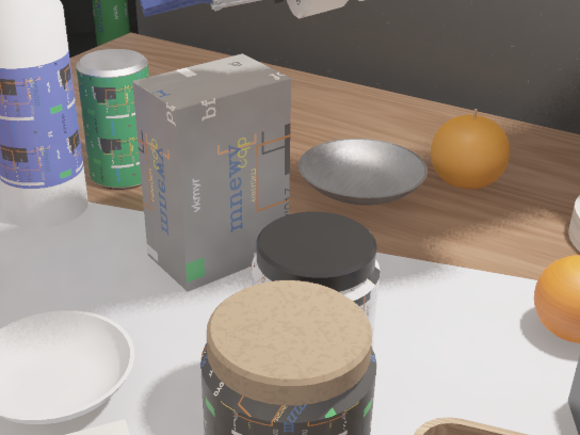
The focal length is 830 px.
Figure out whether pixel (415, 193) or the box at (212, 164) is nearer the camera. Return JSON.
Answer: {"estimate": "box at (212, 164)"}
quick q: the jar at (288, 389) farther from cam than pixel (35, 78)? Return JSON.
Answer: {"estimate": false}
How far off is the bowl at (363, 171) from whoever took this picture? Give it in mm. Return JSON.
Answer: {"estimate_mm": 837}
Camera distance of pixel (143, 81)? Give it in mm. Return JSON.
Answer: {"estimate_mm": 619}
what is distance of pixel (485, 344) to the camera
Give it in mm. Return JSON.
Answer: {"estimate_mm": 609}
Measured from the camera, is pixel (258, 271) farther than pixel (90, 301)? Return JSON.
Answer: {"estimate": false}
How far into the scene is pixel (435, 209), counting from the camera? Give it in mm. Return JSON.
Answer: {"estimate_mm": 782}
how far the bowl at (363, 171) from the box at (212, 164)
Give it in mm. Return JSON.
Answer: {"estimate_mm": 255}
